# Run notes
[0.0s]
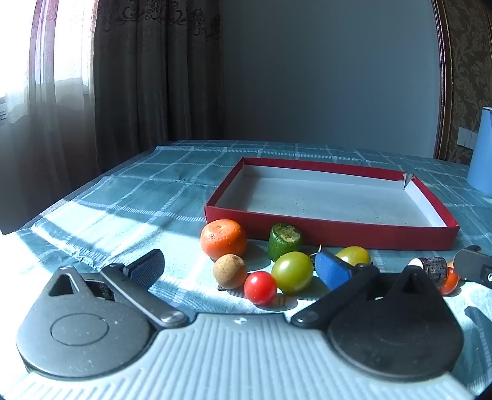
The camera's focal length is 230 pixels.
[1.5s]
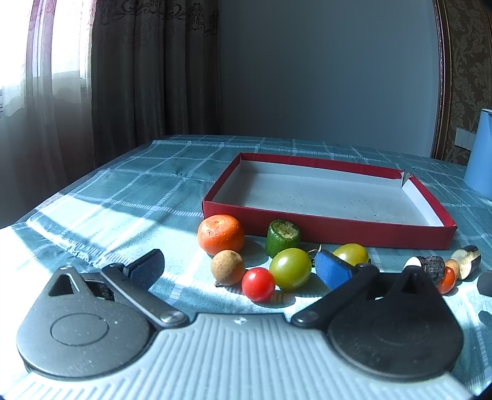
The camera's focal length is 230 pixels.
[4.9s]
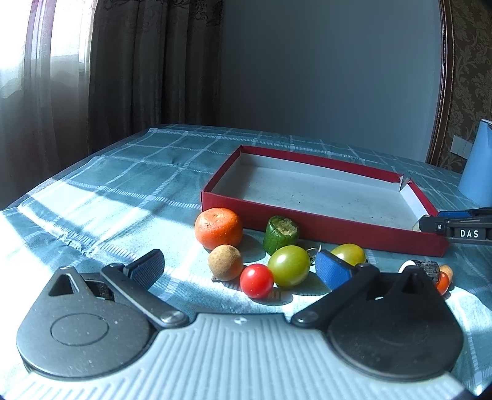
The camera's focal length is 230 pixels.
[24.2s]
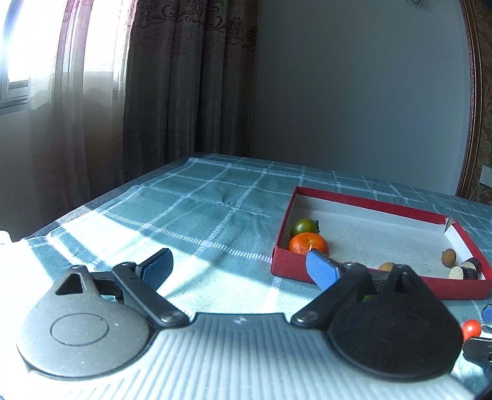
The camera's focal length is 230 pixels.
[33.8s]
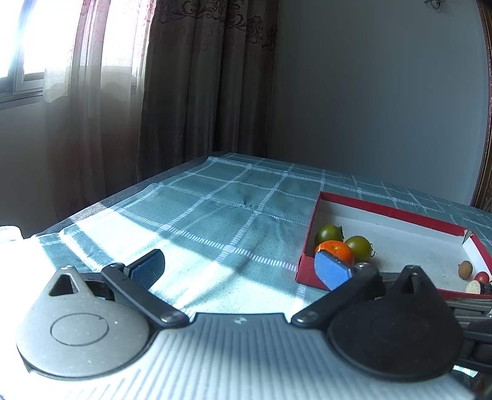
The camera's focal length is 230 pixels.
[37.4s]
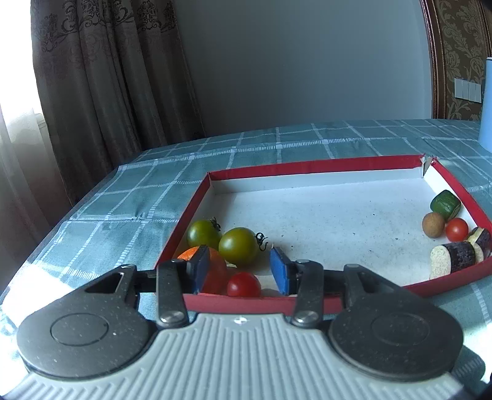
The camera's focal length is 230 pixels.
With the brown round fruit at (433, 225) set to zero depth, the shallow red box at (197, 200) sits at 10 cm.
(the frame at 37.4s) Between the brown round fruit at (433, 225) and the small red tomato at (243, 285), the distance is 19 cm.
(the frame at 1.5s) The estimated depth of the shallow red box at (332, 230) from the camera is 22 cm.
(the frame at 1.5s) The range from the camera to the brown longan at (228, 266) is 17 cm.
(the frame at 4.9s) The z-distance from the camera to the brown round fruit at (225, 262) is 17 cm.
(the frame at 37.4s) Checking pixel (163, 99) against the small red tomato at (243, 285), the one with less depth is the small red tomato at (243, 285).
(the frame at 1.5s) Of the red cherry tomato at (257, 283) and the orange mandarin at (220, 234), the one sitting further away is the orange mandarin.
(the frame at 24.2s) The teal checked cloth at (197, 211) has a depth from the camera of 33 cm.
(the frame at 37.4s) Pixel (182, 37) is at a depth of 102 cm.
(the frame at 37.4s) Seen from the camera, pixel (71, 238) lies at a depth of 29 cm.
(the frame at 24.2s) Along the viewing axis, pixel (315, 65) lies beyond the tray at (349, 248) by 79 cm.
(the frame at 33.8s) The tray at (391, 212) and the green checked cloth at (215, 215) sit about 28 cm from each other.
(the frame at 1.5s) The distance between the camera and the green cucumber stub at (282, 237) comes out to 20 cm.
